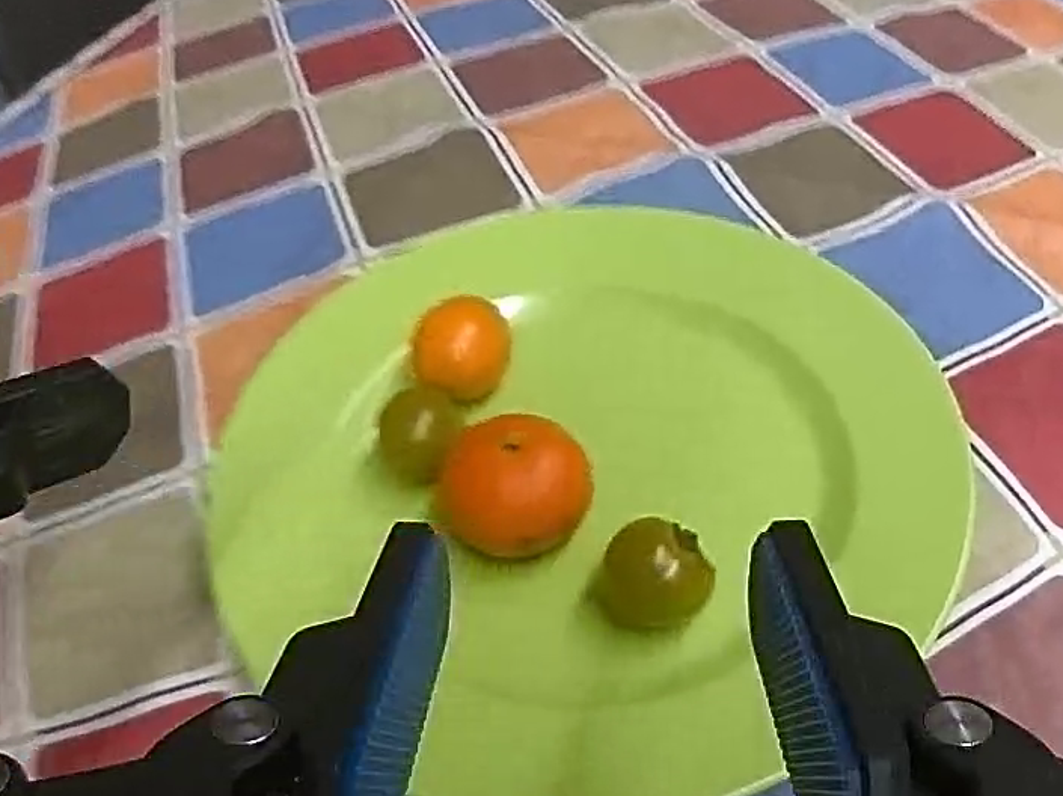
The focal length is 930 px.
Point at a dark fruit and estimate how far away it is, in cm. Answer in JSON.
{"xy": [421, 416], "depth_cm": 26.0}
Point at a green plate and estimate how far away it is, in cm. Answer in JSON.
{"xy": [732, 383], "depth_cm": 29.3}
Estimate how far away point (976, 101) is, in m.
0.428
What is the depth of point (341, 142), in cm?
43.2
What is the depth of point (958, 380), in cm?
29.5
